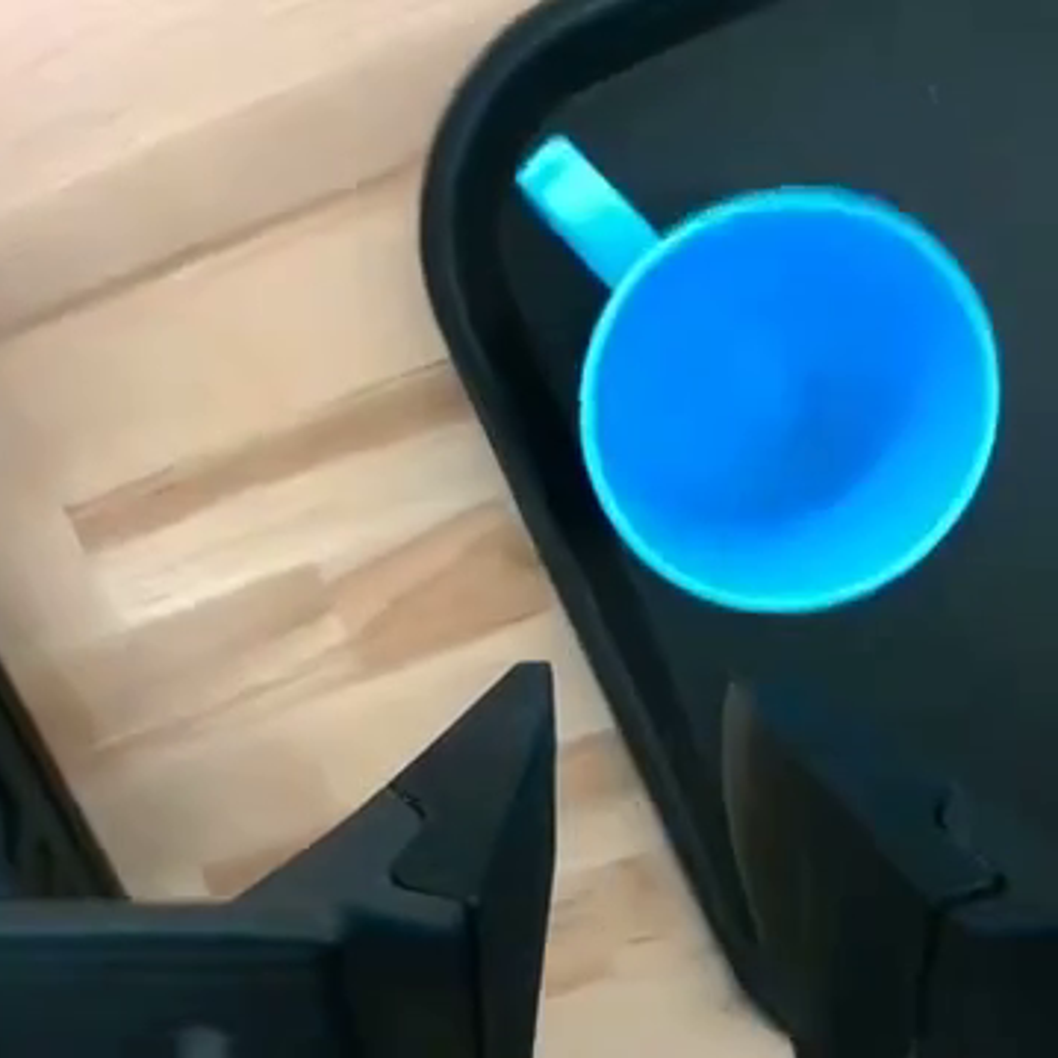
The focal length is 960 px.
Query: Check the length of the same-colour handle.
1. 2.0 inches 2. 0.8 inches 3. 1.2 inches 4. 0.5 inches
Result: 3
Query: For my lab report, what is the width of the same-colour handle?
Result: 0.6 inches
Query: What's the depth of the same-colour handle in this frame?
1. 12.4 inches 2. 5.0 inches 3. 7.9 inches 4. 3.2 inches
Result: 3
